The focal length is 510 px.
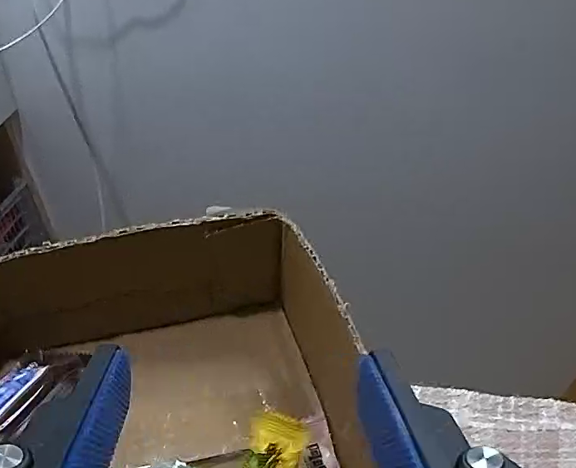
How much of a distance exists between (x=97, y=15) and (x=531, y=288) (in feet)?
2.22

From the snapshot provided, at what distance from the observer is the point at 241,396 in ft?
0.72

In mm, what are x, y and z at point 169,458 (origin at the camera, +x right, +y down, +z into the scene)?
(-48, 95, 198)

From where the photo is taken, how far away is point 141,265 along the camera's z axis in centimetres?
22.4

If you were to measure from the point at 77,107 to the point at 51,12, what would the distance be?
0.483ft

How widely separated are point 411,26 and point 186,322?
38.3cm

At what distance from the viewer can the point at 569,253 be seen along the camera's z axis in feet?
2.02

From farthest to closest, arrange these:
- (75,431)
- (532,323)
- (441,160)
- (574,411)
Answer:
(532,323)
(441,160)
(574,411)
(75,431)

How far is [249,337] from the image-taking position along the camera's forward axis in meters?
0.24

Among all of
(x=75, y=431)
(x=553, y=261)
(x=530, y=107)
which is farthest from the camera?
(x=553, y=261)

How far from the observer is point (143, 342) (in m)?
0.24

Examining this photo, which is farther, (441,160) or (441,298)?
(441,298)

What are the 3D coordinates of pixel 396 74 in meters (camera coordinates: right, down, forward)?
(0.118, -0.168, 0.518)

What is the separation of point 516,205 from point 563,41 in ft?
0.71

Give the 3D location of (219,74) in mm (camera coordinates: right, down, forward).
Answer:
(-78, -185, 569)

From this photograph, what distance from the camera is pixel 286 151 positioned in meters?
0.62

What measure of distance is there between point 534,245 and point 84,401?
645 mm

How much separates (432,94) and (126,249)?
41.2cm

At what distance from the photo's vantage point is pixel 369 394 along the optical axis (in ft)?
0.35

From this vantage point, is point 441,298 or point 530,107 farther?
point 441,298

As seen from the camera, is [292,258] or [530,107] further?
[530,107]

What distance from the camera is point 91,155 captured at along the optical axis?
70.4 cm

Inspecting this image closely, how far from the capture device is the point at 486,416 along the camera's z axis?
8.49 inches
